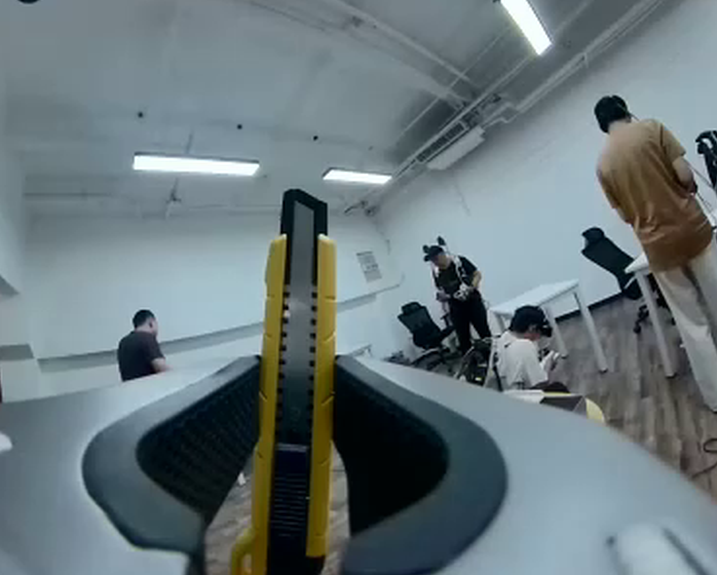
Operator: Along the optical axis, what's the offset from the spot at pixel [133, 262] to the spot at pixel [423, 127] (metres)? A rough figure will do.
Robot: 1.1 m.
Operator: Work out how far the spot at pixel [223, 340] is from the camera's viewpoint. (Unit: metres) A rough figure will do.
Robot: 3.2 m.
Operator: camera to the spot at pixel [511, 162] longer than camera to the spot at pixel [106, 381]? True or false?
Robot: True.
